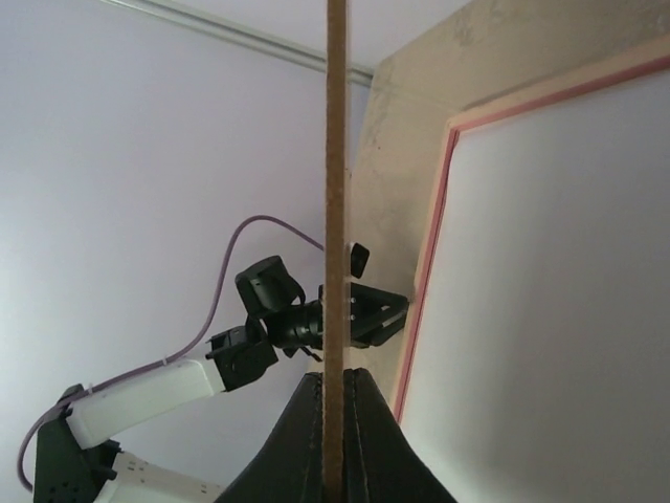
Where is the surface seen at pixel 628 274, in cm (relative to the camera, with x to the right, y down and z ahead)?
(19.2, 1.6, 26.6)

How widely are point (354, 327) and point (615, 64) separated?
33.6 cm

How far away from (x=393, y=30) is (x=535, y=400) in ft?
1.852

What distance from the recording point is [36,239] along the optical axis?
72.5 cm

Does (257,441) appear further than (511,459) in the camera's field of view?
Yes

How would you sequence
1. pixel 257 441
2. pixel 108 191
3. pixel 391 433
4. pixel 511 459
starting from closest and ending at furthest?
1. pixel 391 433
2. pixel 511 459
3. pixel 108 191
4. pixel 257 441

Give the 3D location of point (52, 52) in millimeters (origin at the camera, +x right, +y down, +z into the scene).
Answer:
(-481, -334, 690)

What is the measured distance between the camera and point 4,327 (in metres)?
0.731

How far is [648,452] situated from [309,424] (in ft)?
0.877

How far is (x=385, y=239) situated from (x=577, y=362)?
363 millimetres

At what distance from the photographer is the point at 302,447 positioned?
0.064 m

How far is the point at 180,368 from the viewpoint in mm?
463

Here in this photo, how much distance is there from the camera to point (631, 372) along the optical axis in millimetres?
254

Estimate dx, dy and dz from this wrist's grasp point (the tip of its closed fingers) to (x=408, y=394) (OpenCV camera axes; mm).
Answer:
(87, 140, 394)

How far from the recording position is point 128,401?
0.473 meters

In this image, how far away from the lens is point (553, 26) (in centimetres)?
36.8

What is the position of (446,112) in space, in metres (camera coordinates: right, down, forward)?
(0.141, -0.173, 0.519)

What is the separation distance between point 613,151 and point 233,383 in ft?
1.394

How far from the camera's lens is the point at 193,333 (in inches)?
33.04

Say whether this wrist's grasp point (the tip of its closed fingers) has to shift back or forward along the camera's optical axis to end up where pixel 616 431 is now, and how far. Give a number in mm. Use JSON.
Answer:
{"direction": "forward", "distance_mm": 161}

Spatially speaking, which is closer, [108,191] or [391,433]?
[391,433]

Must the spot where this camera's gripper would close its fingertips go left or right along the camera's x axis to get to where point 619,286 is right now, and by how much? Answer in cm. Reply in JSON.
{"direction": "right", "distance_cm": 18.9}

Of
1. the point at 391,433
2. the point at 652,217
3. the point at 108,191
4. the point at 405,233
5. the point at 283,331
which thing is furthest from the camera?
the point at 108,191

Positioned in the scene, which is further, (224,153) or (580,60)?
(224,153)

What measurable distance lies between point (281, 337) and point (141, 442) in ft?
1.870

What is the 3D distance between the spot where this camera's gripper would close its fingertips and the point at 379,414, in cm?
2.9

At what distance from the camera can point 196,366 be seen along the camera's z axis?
459 millimetres
